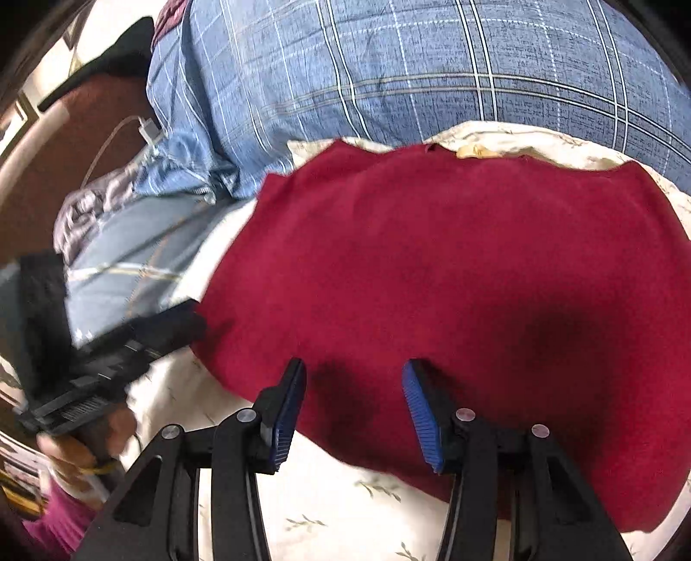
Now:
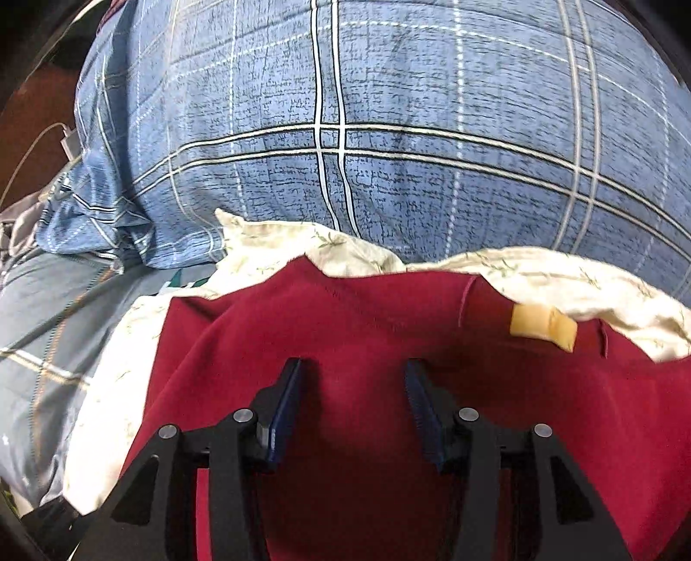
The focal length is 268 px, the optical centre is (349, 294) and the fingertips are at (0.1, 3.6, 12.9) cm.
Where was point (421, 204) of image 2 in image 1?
[398, 115]
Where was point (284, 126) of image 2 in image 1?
[322, 90]
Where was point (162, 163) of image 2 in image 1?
[246, 122]
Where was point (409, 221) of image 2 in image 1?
[394, 125]
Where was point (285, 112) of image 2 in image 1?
[321, 83]
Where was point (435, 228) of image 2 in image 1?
[410, 127]
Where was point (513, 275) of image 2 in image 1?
[458, 141]
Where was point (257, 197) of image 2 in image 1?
[312, 129]
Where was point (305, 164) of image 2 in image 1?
[336, 107]
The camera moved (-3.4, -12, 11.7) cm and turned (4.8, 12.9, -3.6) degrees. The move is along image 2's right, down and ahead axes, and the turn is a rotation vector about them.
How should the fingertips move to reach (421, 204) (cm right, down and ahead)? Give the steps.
Same point in image 1: (398, 115)
Lens distortion: too large to triangulate
Depth by eye ≈ 14.5 cm
Right of the camera ≈ 4.2 cm
Down from the camera ≈ -5.3 cm
Offset = (right, down, depth) − fingertips = (4.2, -5.3, 14.5) − (0.1, 3.6, 12.9) = (4.1, -8.9, 1.6) cm
Between the fingers? no
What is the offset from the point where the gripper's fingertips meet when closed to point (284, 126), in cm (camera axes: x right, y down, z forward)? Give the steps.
Same point in image 1: (322, 90)
Lens distortion: too large to triangulate
Depth by eye ≈ 14.0 cm
Right of the camera ≈ -4.1 cm
Down from the camera ≈ -10.5 cm
Offset = (right, down, depth) − fingertips = (-4.1, -10.5, 14.0) − (0.1, 3.6, 12.9) = (-4.2, -14.1, 1.1) cm
Between the fingers? no
